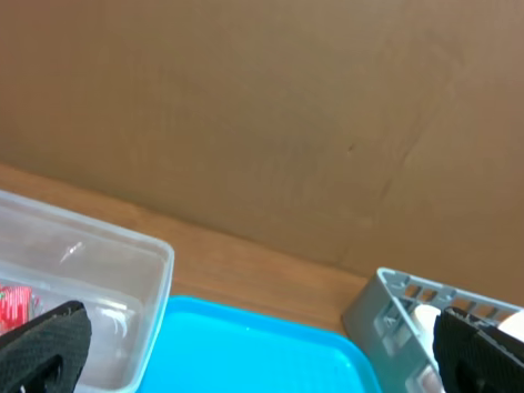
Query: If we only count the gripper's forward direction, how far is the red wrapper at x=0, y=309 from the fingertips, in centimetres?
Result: 16.1
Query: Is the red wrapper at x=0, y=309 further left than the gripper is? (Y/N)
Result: Y.
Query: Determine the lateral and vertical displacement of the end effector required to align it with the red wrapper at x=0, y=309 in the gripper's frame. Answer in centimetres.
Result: left by 22.8; down by 15.2
